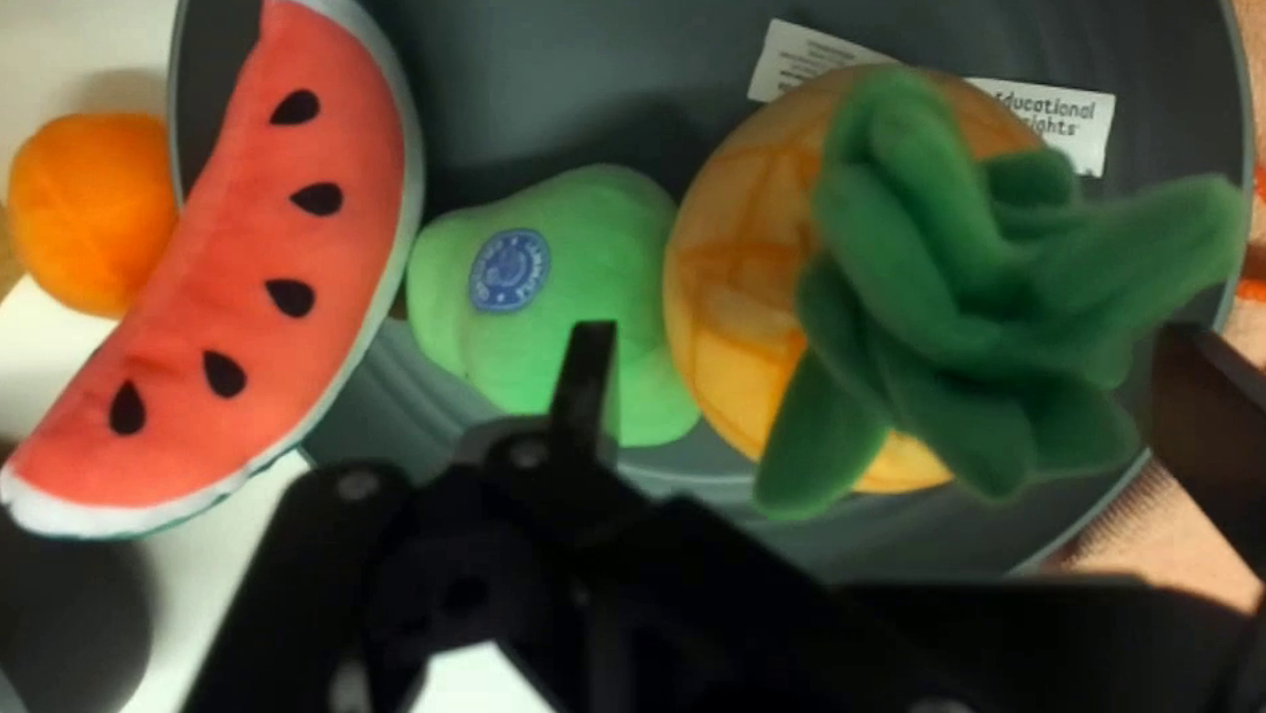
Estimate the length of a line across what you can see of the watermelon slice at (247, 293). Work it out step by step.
Real span ≈ 12.3 cm
Endpoints: (113, 538), (386, 41)
Span in the image = √((386 − 113)² + (538 − 41)²) = 567 px
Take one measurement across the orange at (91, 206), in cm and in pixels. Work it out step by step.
Real span ≈ 5.2 cm
Endpoints: (85, 114), (99, 316)
Span in the image = √((99 − 85)² + (316 − 114)²) = 202 px
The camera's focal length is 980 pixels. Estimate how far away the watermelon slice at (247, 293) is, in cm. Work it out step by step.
Distance from the camera = focal length × real span ÷ span in the image = 980 × 12.3 ÷ 567 = 21.3 cm
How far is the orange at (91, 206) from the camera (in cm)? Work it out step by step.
Distance from the camera = focal length × real span ÷ span in the image = 980 × 5.2 ÷ 202 = 25.2 cm
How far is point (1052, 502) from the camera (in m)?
0.252
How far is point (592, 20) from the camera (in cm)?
24.1
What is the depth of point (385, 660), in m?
0.103
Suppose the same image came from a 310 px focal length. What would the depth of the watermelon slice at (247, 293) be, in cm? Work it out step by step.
Distance from the camera = focal length × real span ÷ span in the image = 310 × 12.3 ÷ 567 = 6.7 cm
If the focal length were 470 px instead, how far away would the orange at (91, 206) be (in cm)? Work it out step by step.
Distance from the camera = focal length × real span ÷ span in the image = 470 × 5.2 ÷ 202 = 12.1 cm
